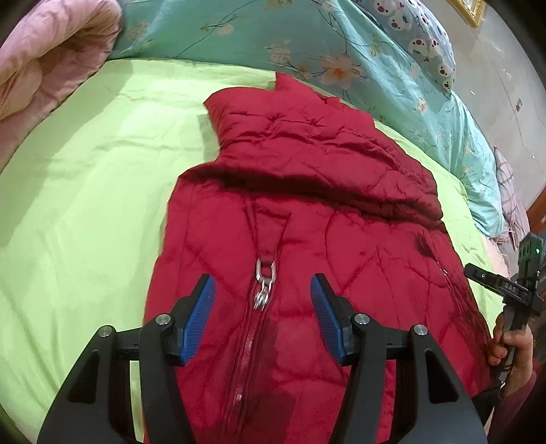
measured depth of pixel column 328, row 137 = 0.242 m
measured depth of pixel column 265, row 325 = 0.147 m
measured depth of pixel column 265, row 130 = 0.229 m
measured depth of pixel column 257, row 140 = 0.221 m
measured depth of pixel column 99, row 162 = 0.202 m
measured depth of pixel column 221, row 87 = 0.360 m
